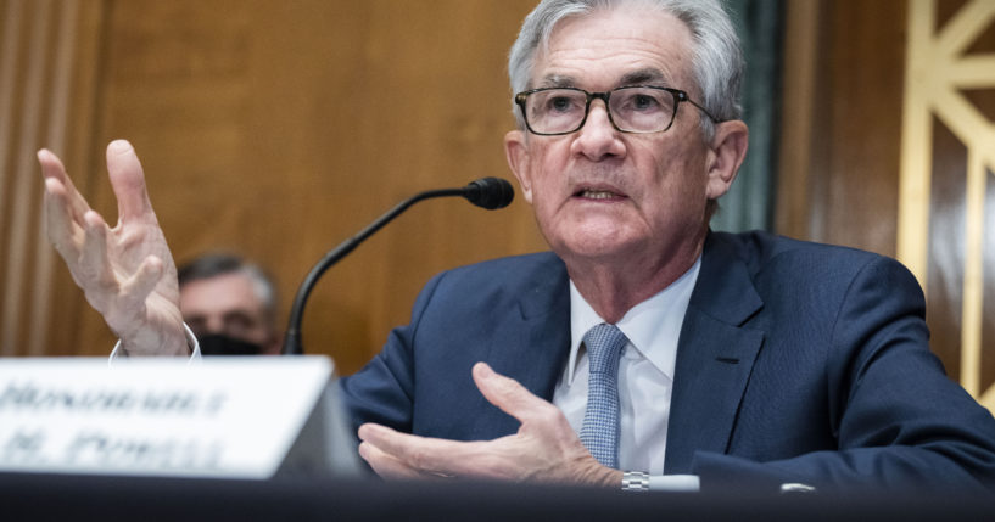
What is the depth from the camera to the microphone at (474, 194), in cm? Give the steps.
Edges: (281, 349), (511, 184)
Real size across the line of sight ≈ 20.8 cm
Size in pixels = √((511 − 281)² + (349 − 184)²) = 283 px
Focal length ≈ 3240 px
Distance = focal length × real size / size in pixels = 3240 × 20.8 / 283 = 238.1 cm
